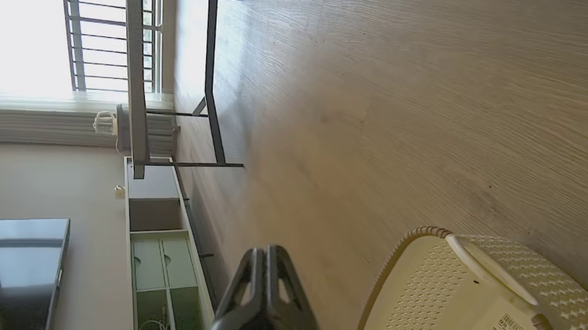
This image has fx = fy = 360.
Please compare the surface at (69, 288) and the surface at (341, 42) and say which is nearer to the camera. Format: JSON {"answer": "surface at (341, 42)"}
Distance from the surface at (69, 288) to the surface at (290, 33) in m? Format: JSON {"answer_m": 1.84}
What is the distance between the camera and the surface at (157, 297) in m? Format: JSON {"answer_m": 1.59}
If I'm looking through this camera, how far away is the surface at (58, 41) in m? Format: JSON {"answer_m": 3.29}
